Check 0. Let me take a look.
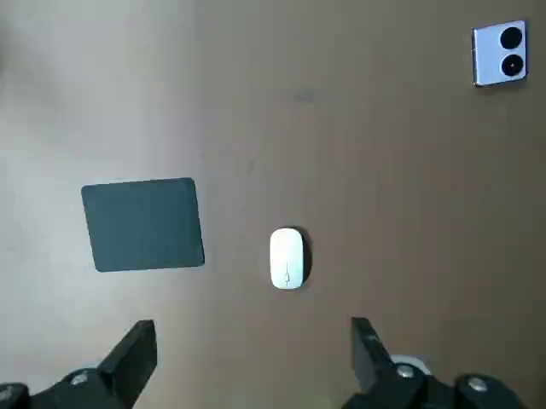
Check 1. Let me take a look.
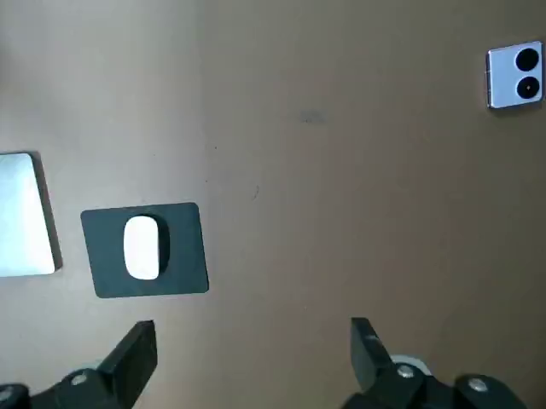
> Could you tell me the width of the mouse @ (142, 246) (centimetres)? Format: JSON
{"estimate_cm": 6.1}
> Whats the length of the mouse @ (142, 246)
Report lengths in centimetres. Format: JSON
{"estimate_cm": 11.0}
